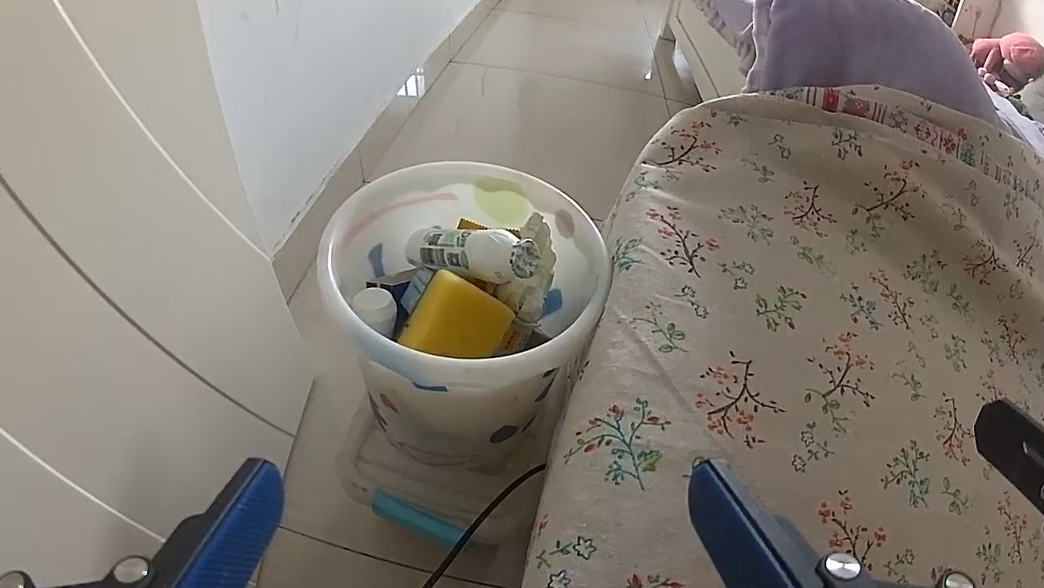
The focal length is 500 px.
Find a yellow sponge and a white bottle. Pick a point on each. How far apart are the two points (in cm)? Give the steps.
Yellow sponge: pixel (453, 318), depth ≈ 31.9 cm
White bottle: pixel (493, 256), depth ≈ 32.4 cm
Offset in the image plane ≈ 4.8 cm
Depth offset = 32.4 - 31.9 = 0.5 cm
Total distance = √(offset in the image plane² + depth offset²) = √(4.8² + 0.5²) = 4.8 cm
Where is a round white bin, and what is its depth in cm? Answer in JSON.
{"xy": [444, 409], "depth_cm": 31.4}
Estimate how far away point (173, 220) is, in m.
0.275
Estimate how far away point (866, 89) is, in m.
0.288
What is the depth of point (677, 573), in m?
0.183
